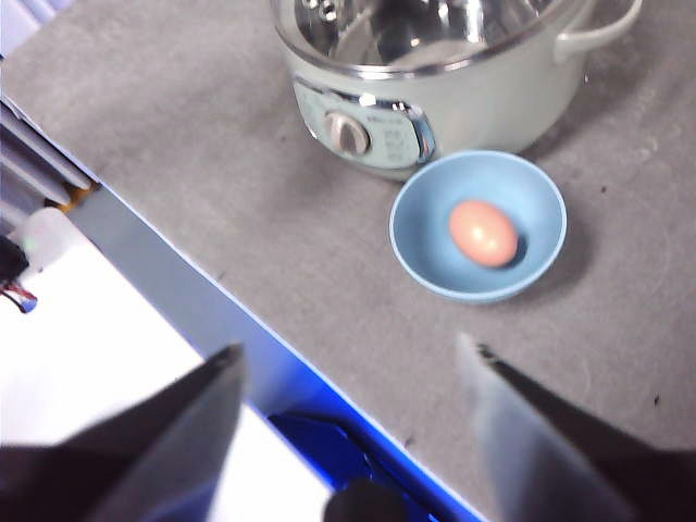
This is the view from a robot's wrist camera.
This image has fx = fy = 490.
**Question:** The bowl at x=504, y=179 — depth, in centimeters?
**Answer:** 37.3cm.

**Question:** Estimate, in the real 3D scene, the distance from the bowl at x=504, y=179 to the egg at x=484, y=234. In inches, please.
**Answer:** 2.0in.

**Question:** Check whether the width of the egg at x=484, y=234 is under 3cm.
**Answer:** Nope.

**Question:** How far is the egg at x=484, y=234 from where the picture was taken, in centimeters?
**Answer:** 35.5cm.

